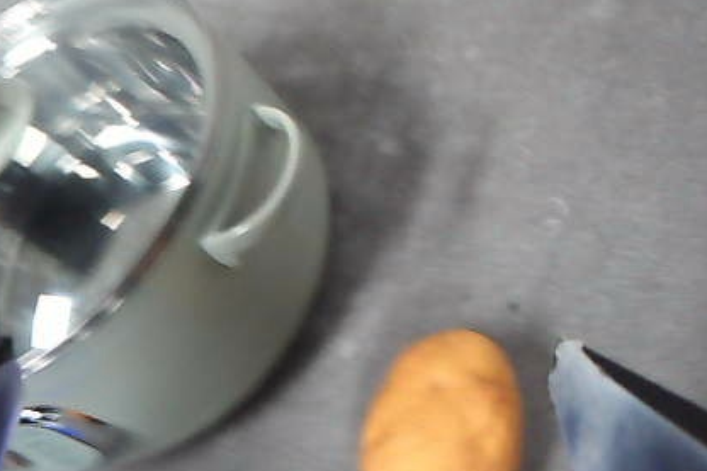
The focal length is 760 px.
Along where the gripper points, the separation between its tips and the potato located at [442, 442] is 0.137m.
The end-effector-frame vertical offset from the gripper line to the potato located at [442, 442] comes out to 0.126m down.
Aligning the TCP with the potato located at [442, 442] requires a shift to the right.
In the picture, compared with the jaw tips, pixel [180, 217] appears higher.
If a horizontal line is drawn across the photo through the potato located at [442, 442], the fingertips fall above it.
